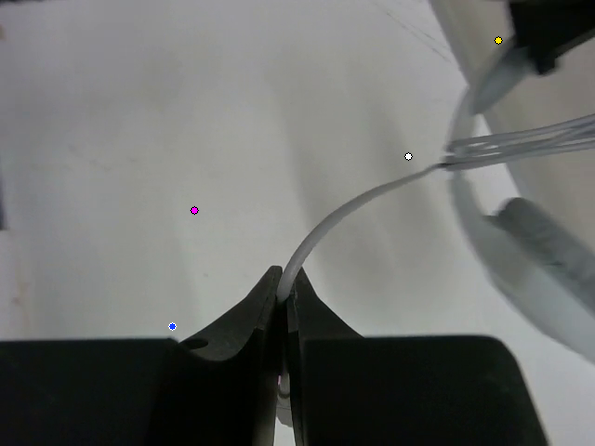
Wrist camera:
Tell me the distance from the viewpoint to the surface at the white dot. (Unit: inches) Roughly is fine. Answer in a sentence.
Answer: From the viewpoint of this photo, the surface at the white dot is 22in away.
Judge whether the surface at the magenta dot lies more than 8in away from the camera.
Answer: yes
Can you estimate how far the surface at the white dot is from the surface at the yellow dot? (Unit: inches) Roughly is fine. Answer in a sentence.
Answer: In the real scene, the surface at the yellow dot and the surface at the white dot are separated by 10in, point to point.
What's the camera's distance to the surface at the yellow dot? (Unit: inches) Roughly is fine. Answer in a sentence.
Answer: From where the picture was taken, the surface at the yellow dot is about 23in away.
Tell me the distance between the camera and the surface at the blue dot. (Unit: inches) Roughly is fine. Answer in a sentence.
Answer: The surface at the blue dot lies at roughly 17in from the camera.
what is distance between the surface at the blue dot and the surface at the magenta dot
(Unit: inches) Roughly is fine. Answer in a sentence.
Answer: The distance from the surface at the blue dot to the surface at the magenta dot is 6in.
